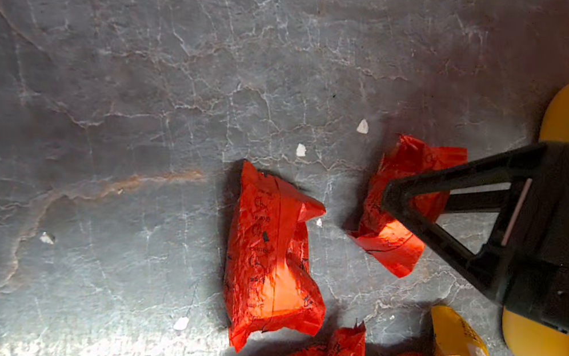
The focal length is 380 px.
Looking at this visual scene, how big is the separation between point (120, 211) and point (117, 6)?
88 millimetres

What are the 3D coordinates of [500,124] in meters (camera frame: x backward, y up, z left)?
(-0.332, 0.035, -0.161)

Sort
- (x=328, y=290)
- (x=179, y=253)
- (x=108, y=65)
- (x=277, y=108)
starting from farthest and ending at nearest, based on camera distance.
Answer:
(x=328, y=290) → (x=277, y=108) → (x=179, y=253) → (x=108, y=65)

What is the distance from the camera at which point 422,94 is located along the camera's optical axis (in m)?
0.285

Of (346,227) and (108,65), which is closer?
(108,65)

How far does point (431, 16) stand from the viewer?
0.285 meters

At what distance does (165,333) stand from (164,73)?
125 millimetres

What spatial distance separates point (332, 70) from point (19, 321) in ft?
0.685

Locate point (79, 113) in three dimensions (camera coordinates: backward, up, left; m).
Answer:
(-0.167, 0.027, 0.094)

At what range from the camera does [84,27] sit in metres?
0.169

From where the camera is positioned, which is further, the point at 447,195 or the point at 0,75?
the point at 447,195

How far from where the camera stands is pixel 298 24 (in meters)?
0.230

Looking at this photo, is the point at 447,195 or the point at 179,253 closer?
the point at 179,253

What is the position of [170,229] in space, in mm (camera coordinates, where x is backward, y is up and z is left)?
(-192, -25, 60)

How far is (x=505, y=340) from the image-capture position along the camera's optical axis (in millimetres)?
345

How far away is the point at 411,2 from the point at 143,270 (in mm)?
228

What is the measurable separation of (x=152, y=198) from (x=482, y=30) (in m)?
0.263

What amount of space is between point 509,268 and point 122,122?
180 millimetres

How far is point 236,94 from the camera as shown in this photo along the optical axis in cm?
21.0

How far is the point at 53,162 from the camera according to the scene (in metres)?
0.161

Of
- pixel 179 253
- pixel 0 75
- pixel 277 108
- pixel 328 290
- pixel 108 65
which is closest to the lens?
pixel 0 75

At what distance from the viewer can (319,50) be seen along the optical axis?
0.238m

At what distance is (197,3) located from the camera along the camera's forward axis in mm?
197
